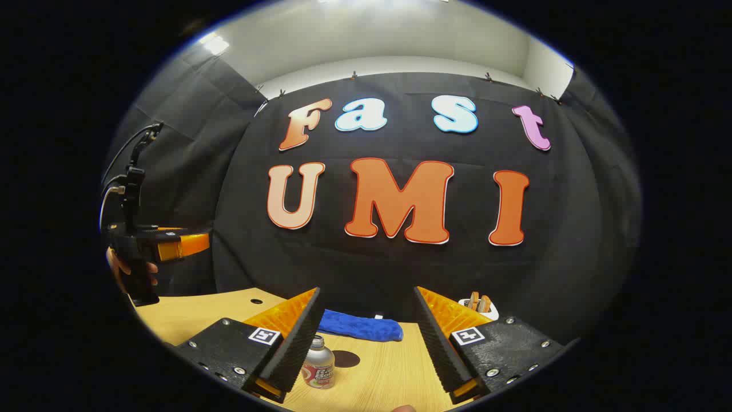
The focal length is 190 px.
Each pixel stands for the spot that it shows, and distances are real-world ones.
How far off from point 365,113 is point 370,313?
958mm

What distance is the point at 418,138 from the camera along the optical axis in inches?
24.76

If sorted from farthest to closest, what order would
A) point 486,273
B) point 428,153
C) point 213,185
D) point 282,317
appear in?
1. point 213,185
2. point 428,153
3. point 486,273
4. point 282,317

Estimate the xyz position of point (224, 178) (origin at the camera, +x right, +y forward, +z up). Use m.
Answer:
(-0.840, 0.815, 0.211)

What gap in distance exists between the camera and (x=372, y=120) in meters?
0.71

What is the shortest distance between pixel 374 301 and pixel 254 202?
0.72m

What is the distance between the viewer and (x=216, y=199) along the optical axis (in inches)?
30.07

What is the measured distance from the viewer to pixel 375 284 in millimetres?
593

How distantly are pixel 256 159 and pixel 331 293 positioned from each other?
2.749 feet

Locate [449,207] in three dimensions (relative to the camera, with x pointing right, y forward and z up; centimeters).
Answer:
(26.0, 54.8, 1.1)

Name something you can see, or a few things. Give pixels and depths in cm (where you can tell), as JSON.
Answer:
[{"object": "water bottle", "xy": [318, 362]}, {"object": "blue cloth", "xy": [361, 328], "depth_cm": 49.4}, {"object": "dark coaster", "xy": [346, 358]}]

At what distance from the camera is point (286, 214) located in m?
0.70

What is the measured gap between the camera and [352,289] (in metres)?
0.61

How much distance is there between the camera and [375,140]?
2.208ft

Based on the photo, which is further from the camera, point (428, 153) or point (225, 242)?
point (225, 242)

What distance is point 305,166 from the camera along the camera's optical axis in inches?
28.24

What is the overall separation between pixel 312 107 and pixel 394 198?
2.491 feet
